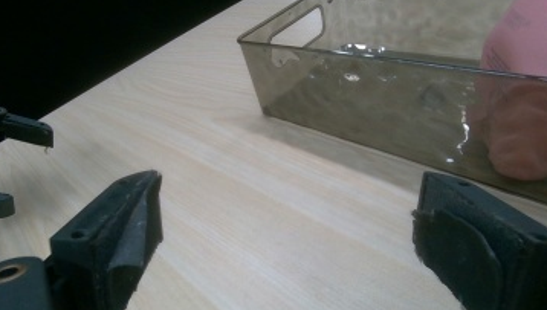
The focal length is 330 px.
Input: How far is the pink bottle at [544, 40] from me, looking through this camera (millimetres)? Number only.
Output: 156
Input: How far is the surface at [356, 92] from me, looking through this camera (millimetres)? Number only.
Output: 227
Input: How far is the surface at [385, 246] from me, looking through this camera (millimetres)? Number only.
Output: 193
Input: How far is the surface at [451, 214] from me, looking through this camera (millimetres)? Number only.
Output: 83
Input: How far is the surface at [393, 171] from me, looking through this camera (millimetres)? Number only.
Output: 234
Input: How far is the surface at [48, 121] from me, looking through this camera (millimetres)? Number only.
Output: 458
